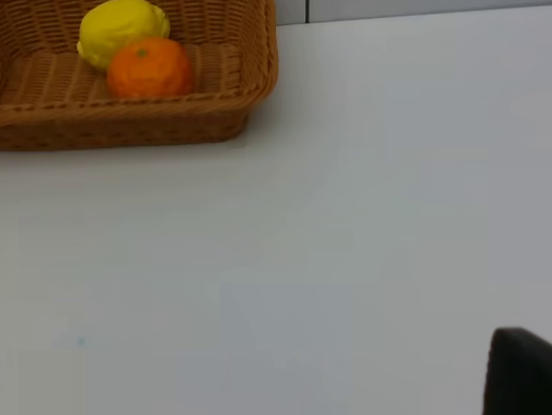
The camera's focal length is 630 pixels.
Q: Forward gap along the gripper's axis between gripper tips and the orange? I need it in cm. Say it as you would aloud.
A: Forty-three centimetres
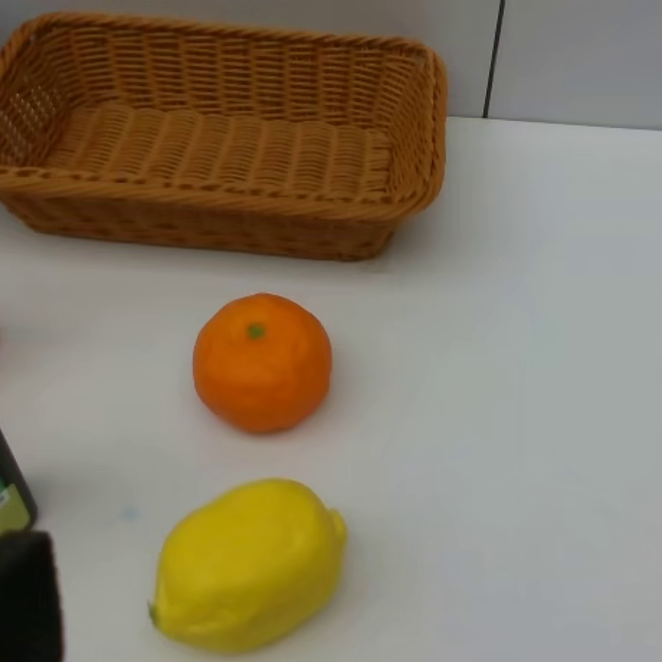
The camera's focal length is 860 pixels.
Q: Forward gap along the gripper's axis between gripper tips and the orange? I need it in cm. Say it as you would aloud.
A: Thirty-one centimetres
